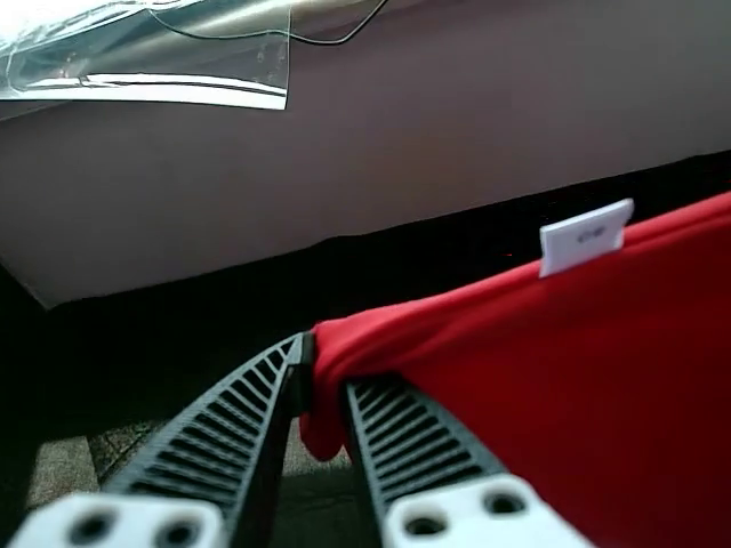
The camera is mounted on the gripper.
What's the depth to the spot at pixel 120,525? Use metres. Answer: 0.069 m
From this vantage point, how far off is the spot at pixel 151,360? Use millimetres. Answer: 563 mm
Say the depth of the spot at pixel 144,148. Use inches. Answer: 20.4 in
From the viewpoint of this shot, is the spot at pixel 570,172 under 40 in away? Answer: yep
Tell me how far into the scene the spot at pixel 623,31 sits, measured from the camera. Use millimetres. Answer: 452 mm
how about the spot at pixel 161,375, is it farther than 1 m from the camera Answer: nope
